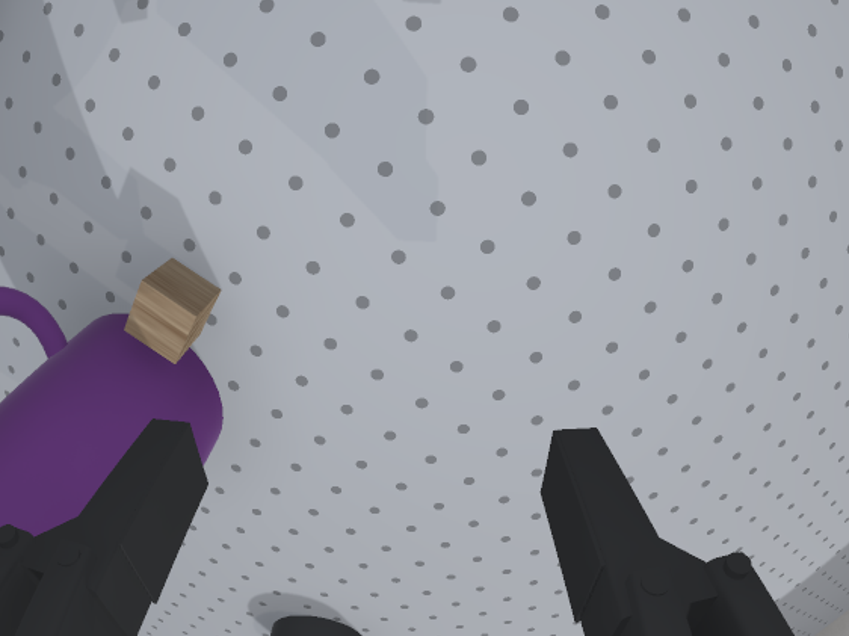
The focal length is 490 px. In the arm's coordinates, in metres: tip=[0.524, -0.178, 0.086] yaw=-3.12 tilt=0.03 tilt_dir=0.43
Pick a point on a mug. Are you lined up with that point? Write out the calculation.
Mug: pixel (59, 423)
Where the gripper would land: (391, 318)
Error right in the picture ≈ -0.089 m
Error up in the picture ≈ -0.004 m
Picture right, in the arm's axes = (cos(yaw), sin(yaw)) = (cos(-3.12), sin(-3.12)) = (-1.000, -0.022)
Picture up, in the arm's axes = (-sin(yaw), cos(yaw)) = (0.022, -1.000)
Move = error right × picture right + error up × picture up = -0.089 × (-1.000, -0.022) + (-0.004) × (0.022, -1.000) = (0.089, 0.006) m
New position = tip + move = (0.524, -0.178) + (0.089, 0.006) = (0.613, -0.172) m
Length of the move = √(0.089² + 0.006²) = 0.089 m
Lined up (within 0.02 m)? 0.089 ≥ 0.02, so no
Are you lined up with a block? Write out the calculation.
Block: pixel (171, 308)
Where the gripper would land: (391, 318)
Error right in the picture ≈ -0.068 m
Error up in the picture ≈ 0.012 m
Picture right, in the arm's axes = (cos(yaw), sin(yaw)) = (cos(-3.12), sin(-3.12)) = (-1.000, -0.022)
Picture up, in the arm's axes = (-sin(yaw), cos(yaw)) = (0.022, -1.000)
Move = error right × picture right + error up × picture up = -0.068 × (-1.000, -0.022) + 0.012 × (0.022, -1.000) = (0.068, -0.011) m
New position = tip + move = (0.524, -0.178) + (0.068, -0.011) = (0.592, -0.189) m
Length of the move = √(0.068² + (-0.011)²) = 0.069 m
Lined up (within 0.02 m)? 0.069 ≥ 0.02, so no
